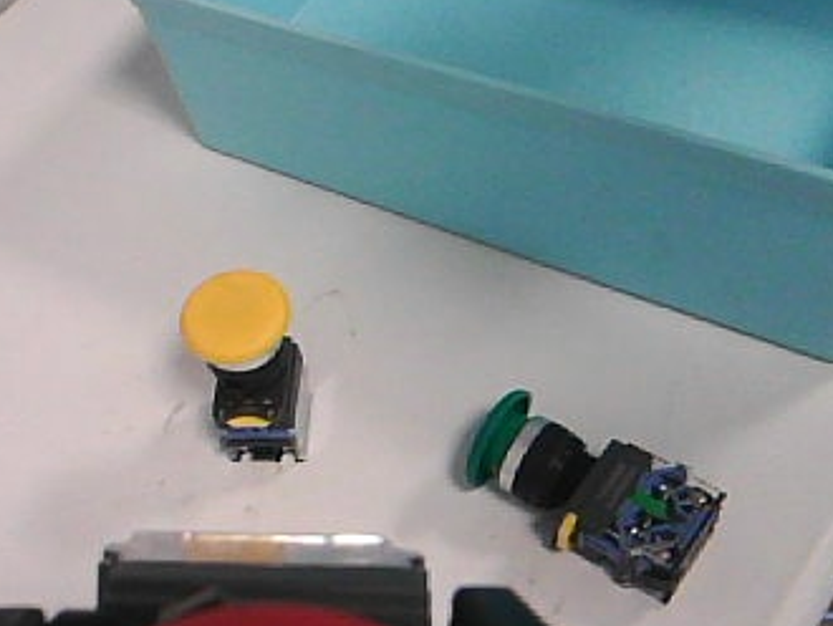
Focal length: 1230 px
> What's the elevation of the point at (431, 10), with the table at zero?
about 0.0 cm
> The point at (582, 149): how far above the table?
about 8.0 cm
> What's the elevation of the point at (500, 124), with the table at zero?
about 8.0 cm
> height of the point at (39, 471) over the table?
about 0.0 cm
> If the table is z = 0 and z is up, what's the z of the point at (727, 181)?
about 8.6 cm
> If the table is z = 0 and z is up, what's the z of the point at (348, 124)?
about 5.3 cm
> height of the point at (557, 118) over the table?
about 9.2 cm
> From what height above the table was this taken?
about 39.2 cm
